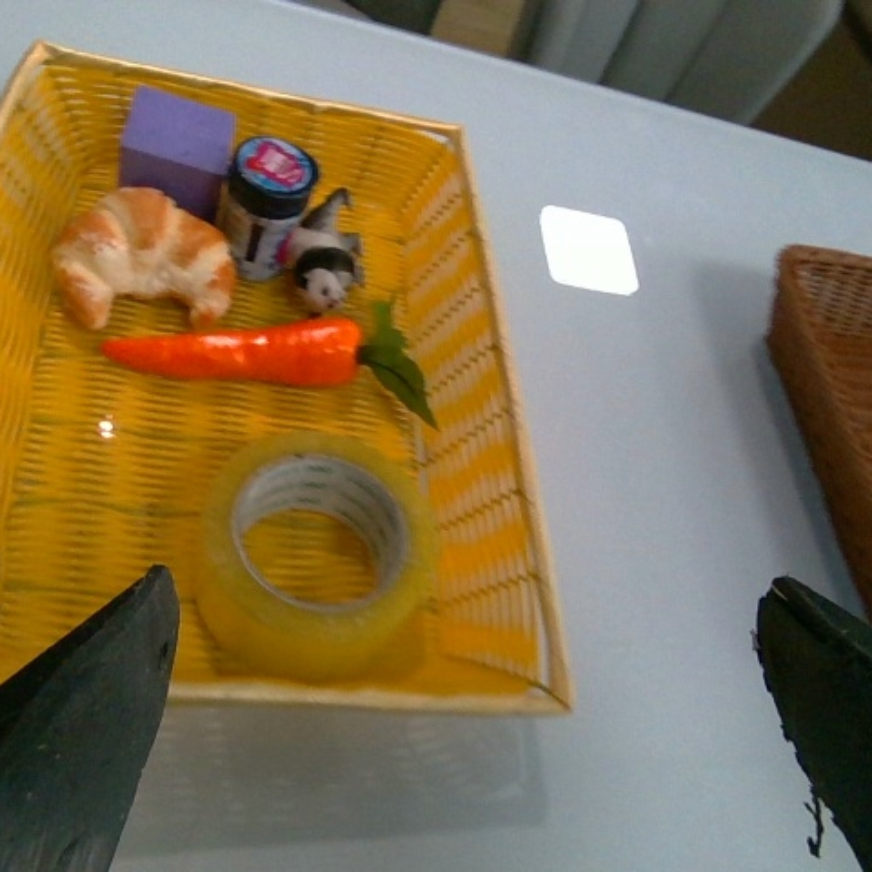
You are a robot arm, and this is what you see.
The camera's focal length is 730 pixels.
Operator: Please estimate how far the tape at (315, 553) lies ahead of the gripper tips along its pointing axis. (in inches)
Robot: In the pointing direction, the distance still to close between the jaws and the tape at (315, 553) is 9.1 in.
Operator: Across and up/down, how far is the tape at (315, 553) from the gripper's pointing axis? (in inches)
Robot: The in-plane displacement from the gripper axis to the tape at (315, 553) amounts to 2.0 in to the left and 6.9 in down.
